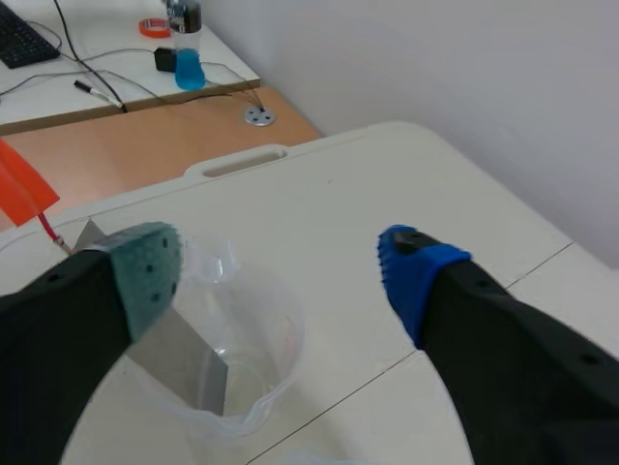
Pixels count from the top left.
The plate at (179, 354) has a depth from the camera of 22.2 centimetres.
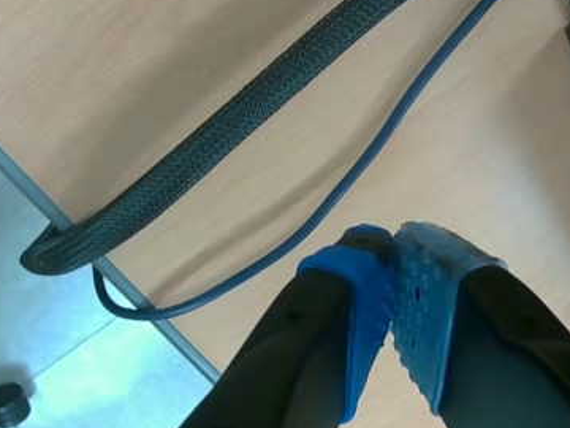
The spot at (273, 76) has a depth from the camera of 24.0 centimetres.
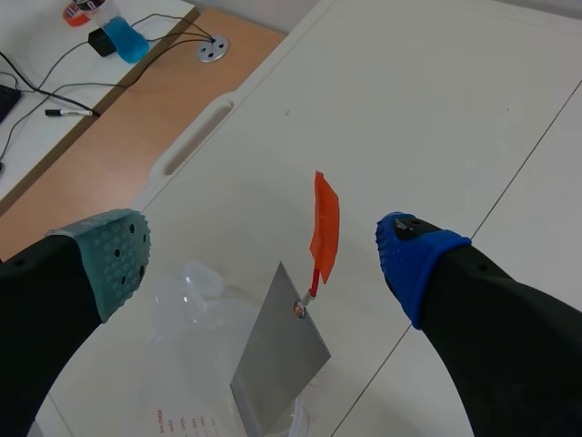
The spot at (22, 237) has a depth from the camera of 68.9 centimetres.
